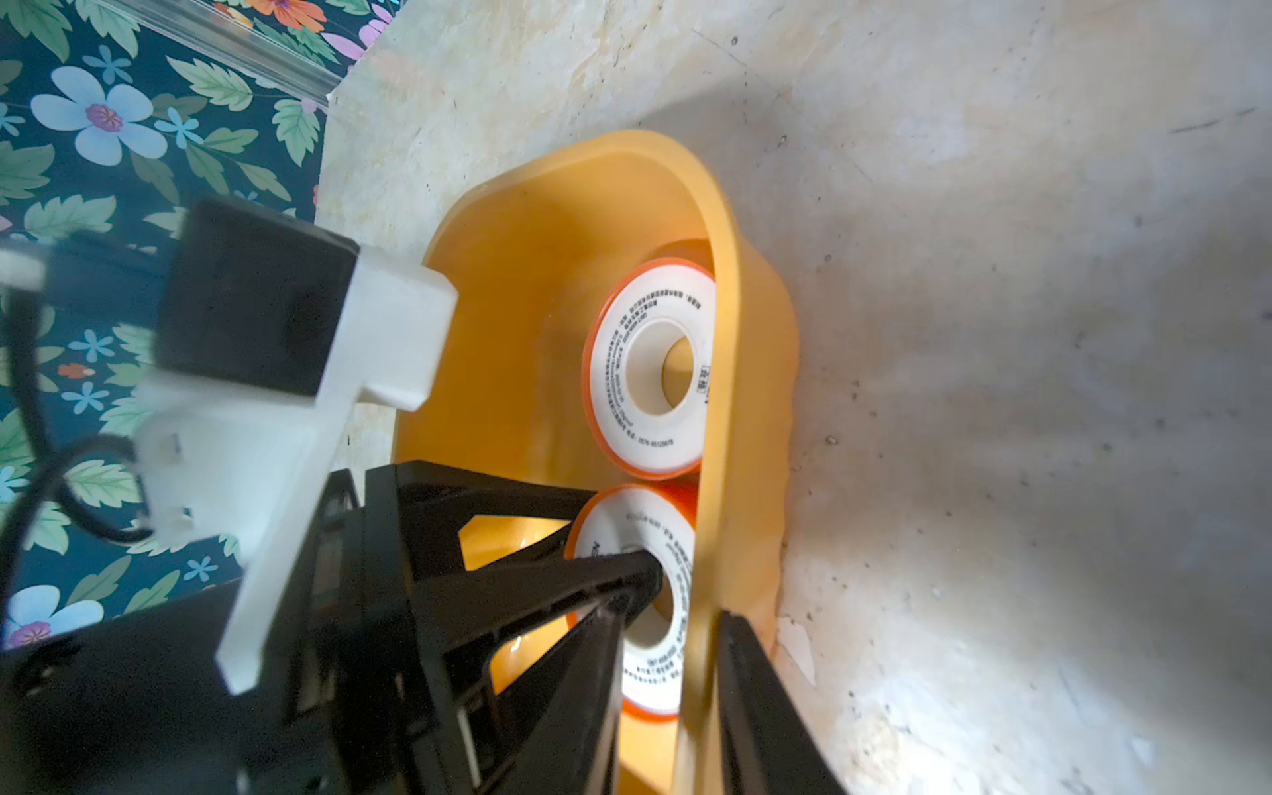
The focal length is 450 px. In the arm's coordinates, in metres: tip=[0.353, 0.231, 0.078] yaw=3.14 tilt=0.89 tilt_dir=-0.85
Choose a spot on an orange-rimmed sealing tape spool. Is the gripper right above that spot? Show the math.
Orange-rimmed sealing tape spool: pixel (660, 310)
Spot straight below the gripper: (765, 591)
Gap right in the image ≈ -0.026 m
Gap up in the image ≈ 0.084 m
Image right, in the arm's axes = (cos(yaw), sin(yaw)) = (cos(3.14), sin(3.14)) = (-1.000, 0.002)
Image up, in the arm's axes = (-sin(yaw), cos(yaw)) = (-0.002, -1.000)
Move = gap right * image right + gap up * image up = -0.026 * (-1.000, 0.002) + 0.084 * (-0.002, -1.000) = (0.026, -0.084) m
New position = tip + move = (0.353, 0.231) + (0.026, -0.084) = (0.379, 0.147) m
Length of the move = sqrt(0.026^2 + (-0.084)^2) = 0.088 m
Lined up (within 0.02 m)? 0.088 >= 0.02, so no
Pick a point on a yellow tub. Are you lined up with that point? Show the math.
Yellow tub: pixel (540, 238)
Spot straight below the gripper: (765, 591)
Gap right in the image ≈ -0.075 m
Gap up in the image ≈ 0.118 m
Image right, in the arm's axes = (cos(yaw), sin(yaw)) = (cos(3.14), sin(3.14)) = (-1.000, 0.002)
Image up, in the arm's axes = (-sin(yaw), cos(yaw)) = (-0.002, -1.000)
Move = gap right * image right + gap up * image up = -0.075 * (-1.000, 0.002) + 0.118 * (-0.002, -1.000) = (0.075, -0.118) m
New position = tip + move = (0.353, 0.231) + (0.075, -0.118) = (0.428, 0.113) m
Length of the move = sqrt(0.075^2 + (-0.118)^2) = 0.140 m
Lined up (within 0.02 m)? 0.140 >= 0.02, so no
